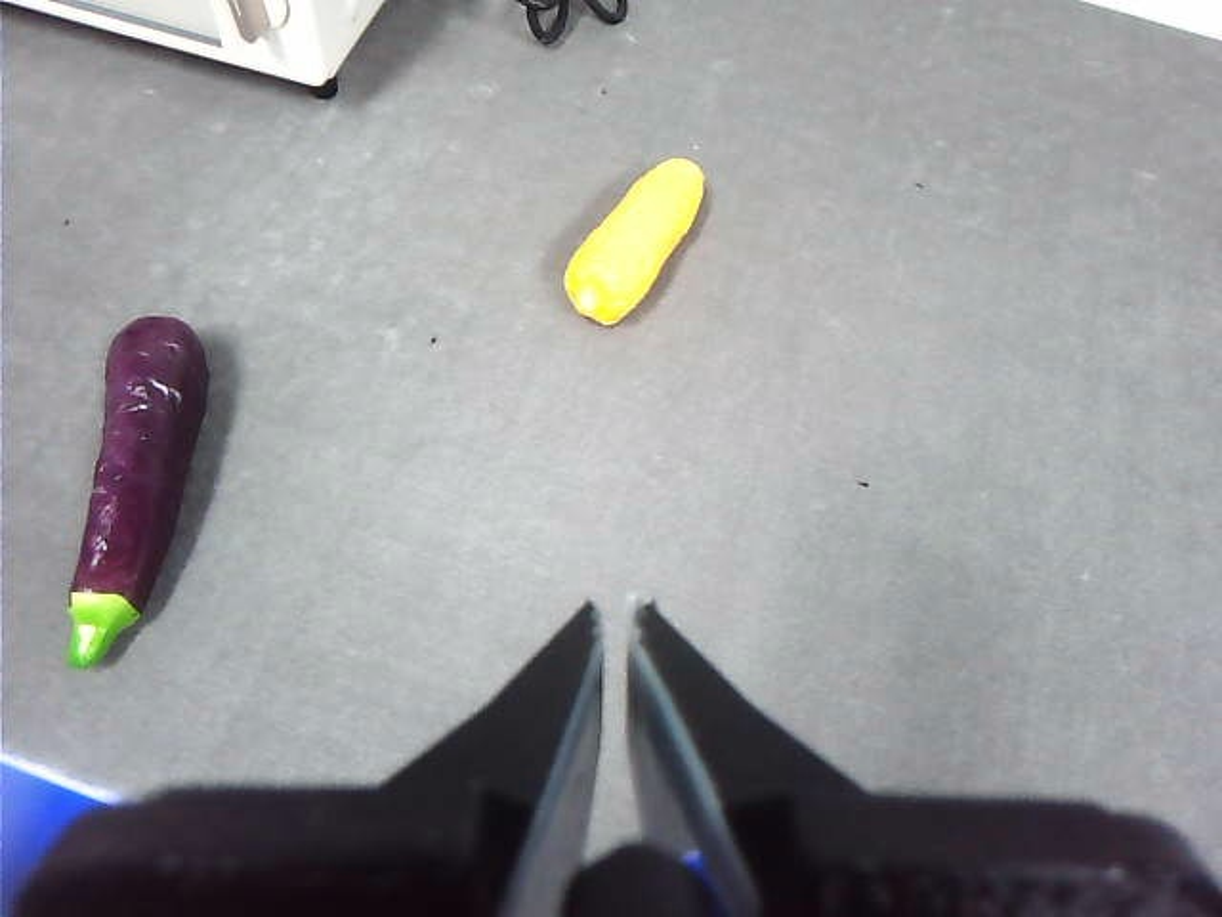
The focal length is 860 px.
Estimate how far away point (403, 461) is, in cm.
43.5
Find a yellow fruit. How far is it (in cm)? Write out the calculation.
Pixel: (634, 237)
Edges: (606, 214), (667, 260)
Span in pixels = √((667 − 606)² + (260 − 214)²) = 76 px
Actual span ≈ 4.3 cm
Distance from the camera = focal length × actual span / span in pixels = 860 × 4.3 / 76 = 48.7 cm
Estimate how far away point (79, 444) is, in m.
0.41
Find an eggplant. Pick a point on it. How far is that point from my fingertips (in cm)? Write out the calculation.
Where the fingertips would meet: pixel (625, 621), depth ≈ 13.4 cm
Eggplant: pixel (140, 476), depth ≈ 37.2 cm
Ahead = object depth − fingertip depth = 37.2 − 13.4 = 23.8 cm
Right of the fingertips ≈ -20.9 cm
Down from the fingertips ≈ -1.7 cm
Distance = √(ahead² + right² + down²) = √(23.8² + (-20.9)² + (-1.7)²) = 31.7 cm
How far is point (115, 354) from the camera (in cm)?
39.9
